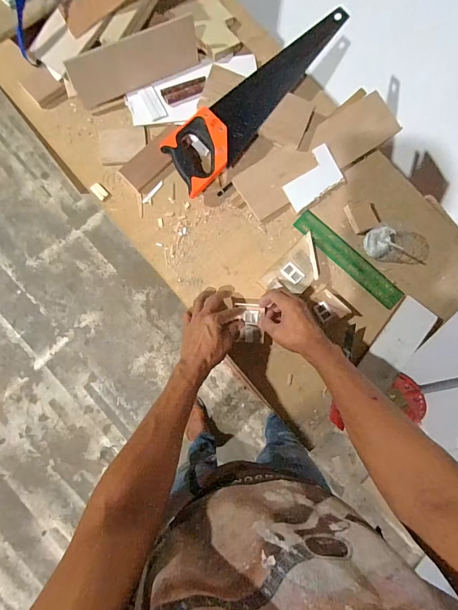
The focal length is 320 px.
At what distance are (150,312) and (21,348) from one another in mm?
578

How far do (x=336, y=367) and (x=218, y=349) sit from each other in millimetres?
185

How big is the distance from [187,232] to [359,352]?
1.352 feet

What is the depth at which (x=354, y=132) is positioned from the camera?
0.693 meters

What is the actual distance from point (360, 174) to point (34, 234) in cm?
139.5

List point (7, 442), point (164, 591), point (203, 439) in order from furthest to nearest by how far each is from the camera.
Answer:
point (7, 442), point (203, 439), point (164, 591)

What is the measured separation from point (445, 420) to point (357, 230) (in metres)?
1.168

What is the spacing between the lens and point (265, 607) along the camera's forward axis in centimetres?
24.0

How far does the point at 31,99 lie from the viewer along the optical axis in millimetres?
628

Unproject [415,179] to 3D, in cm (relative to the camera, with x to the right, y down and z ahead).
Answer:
(59.5, -39.9, 101.4)

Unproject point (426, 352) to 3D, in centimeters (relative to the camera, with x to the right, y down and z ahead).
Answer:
(84.7, 20.5, 136.8)

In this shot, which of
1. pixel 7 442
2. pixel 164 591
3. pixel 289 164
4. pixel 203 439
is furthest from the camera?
pixel 7 442

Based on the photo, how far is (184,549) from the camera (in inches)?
12.37

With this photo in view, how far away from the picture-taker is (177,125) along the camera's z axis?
25.54 inches

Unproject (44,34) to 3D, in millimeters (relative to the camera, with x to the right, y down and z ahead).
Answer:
(-357, -523, 615)

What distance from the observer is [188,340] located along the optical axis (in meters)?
0.534

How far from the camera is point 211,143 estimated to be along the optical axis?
2.039ft

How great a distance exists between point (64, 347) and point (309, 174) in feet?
4.032

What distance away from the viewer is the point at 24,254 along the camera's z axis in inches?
56.19

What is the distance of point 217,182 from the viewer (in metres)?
0.651

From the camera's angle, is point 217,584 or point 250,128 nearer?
point 217,584

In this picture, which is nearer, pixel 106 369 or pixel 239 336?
pixel 239 336

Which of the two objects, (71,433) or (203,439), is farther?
(71,433)
